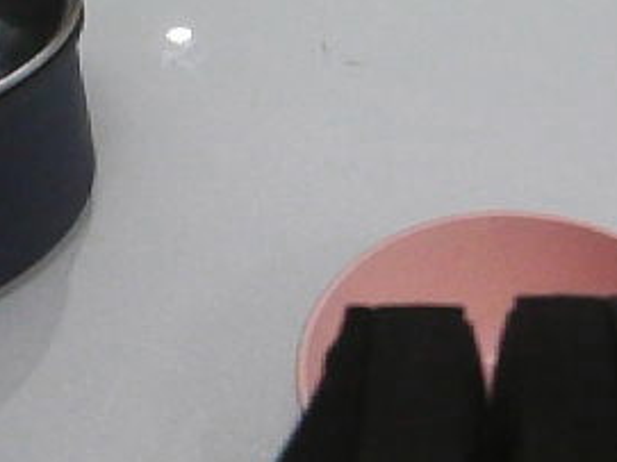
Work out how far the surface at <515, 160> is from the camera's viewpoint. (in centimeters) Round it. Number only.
51
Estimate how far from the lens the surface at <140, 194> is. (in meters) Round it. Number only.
0.50
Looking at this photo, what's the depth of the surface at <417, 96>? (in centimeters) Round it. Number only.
55
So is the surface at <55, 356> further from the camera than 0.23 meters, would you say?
Yes
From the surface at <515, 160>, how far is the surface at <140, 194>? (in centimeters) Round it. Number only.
17
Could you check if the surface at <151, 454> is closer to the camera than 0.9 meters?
Yes
